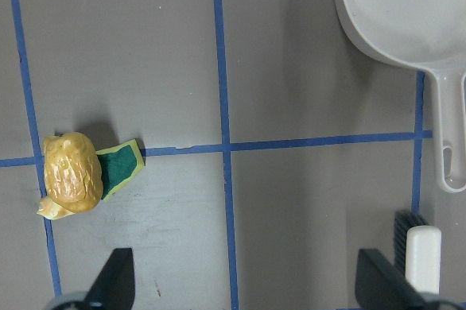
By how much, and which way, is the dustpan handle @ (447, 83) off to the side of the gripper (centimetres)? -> 21.9 centimeters right
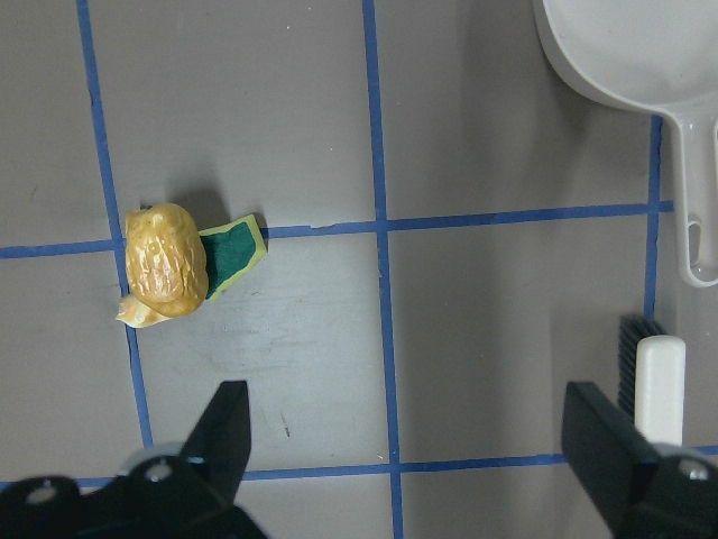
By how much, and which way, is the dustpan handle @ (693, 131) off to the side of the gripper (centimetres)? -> 22.0 centimeters right
